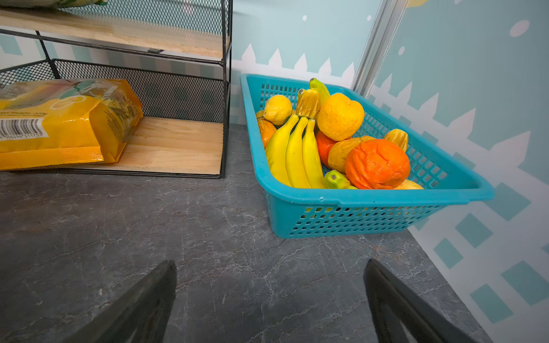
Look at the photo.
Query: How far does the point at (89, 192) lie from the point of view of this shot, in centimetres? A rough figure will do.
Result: Seen from the camera, the point at (89, 192) lies at a depth of 24 centimetres.
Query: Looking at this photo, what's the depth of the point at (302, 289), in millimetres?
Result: In this image, the depth of the point at (302, 289) is roughly 197 millimetres.
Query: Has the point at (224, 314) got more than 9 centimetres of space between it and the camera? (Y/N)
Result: Y
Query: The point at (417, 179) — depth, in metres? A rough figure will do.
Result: The point at (417, 179) sits 0.28 metres from the camera.
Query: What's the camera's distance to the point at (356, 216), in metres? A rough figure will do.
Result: The estimated depth of the point at (356, 216) from the camera is 0.20 metres.
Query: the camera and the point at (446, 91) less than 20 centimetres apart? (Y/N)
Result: N
